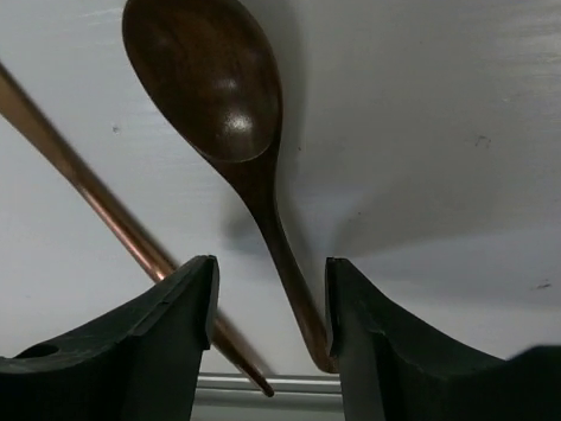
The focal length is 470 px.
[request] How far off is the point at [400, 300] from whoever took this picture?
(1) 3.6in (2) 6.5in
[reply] (2) 6.5in
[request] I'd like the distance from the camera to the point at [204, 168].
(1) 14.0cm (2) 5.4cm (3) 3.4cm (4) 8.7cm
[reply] (1) 14.0cm
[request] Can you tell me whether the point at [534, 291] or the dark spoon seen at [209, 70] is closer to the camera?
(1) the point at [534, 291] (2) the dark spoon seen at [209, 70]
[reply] (2) the dark spoon seen at [209, 70]
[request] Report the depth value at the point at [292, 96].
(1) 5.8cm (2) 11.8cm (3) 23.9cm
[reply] (2) 11.8cm
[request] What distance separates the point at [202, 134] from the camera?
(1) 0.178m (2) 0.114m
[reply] (2) 0.114m
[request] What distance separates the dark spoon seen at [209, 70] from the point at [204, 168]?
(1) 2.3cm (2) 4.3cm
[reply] (2) 4.3cm
